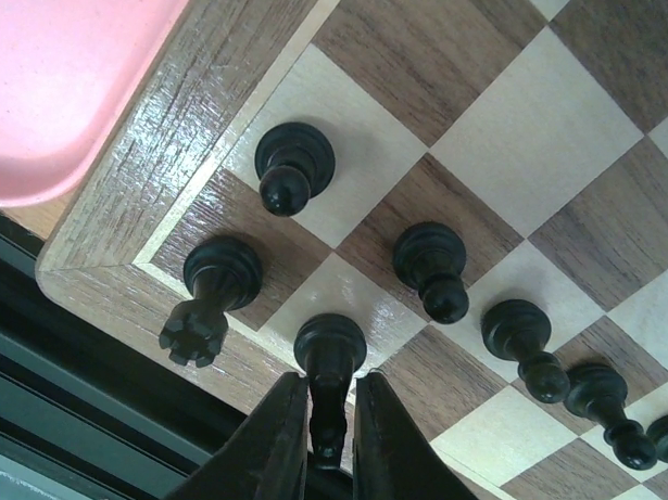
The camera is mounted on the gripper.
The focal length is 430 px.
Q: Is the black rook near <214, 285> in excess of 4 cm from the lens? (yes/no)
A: Yes
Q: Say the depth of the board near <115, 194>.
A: From the lens, the board near <115, 194> is about 9.1 cm away.
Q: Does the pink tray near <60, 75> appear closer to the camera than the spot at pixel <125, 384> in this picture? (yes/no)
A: Yes
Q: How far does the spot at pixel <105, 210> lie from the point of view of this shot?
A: Seen from the camera, the spot at pixel <105, 210> lies at a depth of 9.3 cm.
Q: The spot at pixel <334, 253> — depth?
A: The depth at the spot at pixel <334, 253> is 9.7 cm.
